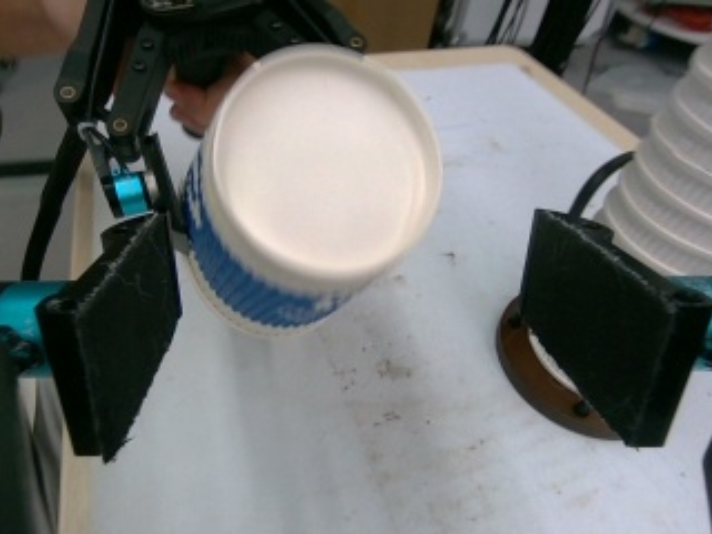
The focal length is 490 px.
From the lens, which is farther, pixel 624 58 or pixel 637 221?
pixel 624 58

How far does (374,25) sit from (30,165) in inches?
53.69

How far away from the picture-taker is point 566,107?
0.571 meters

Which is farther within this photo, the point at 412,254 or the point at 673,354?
the point at 412,254

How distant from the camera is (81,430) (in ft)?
0.227

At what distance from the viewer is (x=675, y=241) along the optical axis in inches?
8.39

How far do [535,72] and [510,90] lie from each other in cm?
7.3

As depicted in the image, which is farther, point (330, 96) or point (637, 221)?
point (637, 221)

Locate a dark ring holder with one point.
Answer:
(535,379)

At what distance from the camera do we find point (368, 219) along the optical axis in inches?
5.23

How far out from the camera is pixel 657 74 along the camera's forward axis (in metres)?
2.322

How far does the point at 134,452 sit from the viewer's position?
24.4 centimetres

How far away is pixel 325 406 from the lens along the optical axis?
0.908 ft

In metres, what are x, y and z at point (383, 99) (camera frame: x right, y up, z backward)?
(0.008, 0.048, -0.140)

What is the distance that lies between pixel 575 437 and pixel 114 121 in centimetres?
28.3

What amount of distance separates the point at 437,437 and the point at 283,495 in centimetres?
9.0

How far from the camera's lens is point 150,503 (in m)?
0.228

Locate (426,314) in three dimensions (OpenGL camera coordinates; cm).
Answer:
(4.6, -3.2, -33.3)
